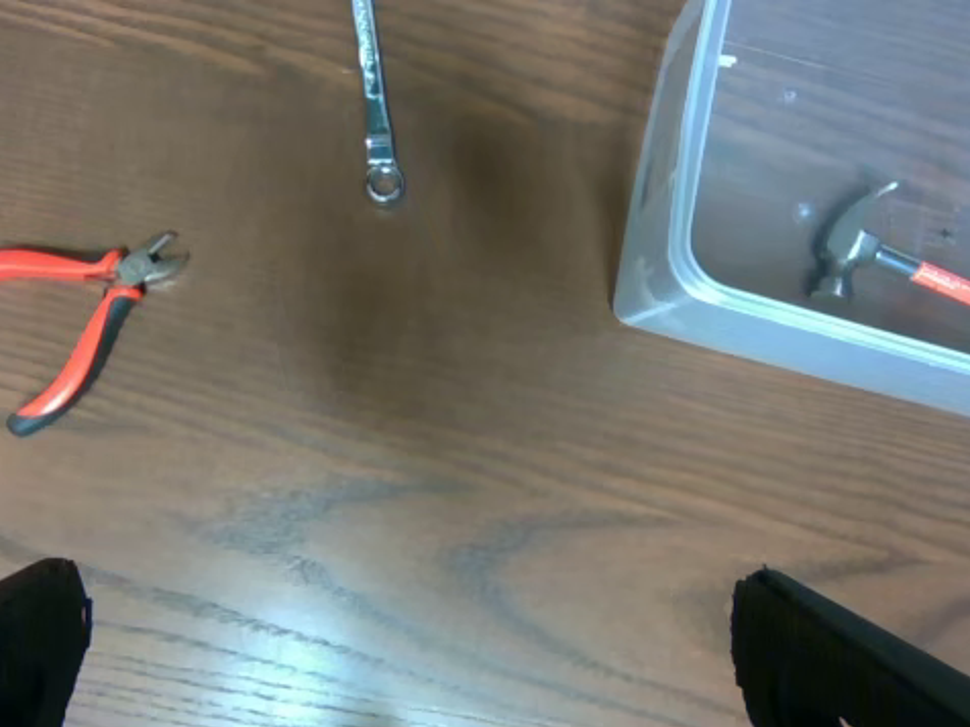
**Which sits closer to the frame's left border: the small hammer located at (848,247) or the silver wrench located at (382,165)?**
The silver wrench

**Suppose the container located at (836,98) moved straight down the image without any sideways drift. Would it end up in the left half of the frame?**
No

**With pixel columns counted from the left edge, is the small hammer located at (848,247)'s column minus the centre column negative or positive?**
Positive

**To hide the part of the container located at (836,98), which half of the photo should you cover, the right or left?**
Right

